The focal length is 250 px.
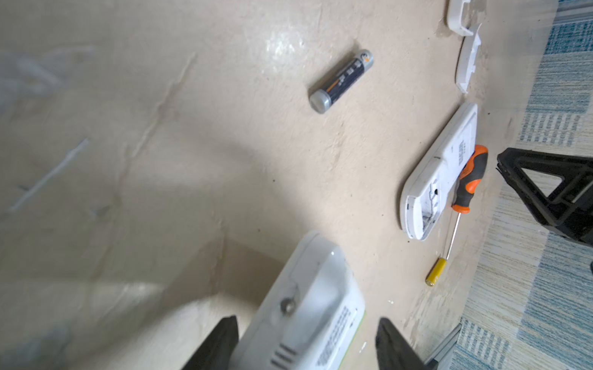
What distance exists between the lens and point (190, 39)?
0.083 meters

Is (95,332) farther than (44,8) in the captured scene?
Yes

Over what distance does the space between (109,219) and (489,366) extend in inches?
31.95

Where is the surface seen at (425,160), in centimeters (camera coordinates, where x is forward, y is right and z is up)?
(21.6, 11.2, 2.0)

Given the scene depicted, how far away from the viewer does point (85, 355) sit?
0.083 meters

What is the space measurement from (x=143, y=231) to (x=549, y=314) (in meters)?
0.768

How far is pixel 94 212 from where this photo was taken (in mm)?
76

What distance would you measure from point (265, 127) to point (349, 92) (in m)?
0.058

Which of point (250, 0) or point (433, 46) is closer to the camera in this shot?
point (250, 0)

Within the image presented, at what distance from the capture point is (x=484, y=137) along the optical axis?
0.358 m

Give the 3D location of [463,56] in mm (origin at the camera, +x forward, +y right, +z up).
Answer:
(227, 153, 110)

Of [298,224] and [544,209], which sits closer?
[298,224]

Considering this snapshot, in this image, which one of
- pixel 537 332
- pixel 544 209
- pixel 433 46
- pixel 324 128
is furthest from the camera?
pixel 537 332

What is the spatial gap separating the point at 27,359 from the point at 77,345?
10 mm

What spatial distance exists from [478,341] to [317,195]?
0.718m

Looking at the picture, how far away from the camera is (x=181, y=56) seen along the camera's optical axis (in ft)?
0.269

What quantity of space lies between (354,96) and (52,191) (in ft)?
0.430

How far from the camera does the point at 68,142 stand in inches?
2.73

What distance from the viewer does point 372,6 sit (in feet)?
0.447

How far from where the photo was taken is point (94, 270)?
0.261ft

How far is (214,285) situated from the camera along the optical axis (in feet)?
0.358

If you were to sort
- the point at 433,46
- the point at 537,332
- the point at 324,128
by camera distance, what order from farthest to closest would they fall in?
the point at 537,332
the point at 433,46
the point at 324,128

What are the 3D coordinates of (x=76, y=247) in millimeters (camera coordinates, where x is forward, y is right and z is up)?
(75, -63, -17)
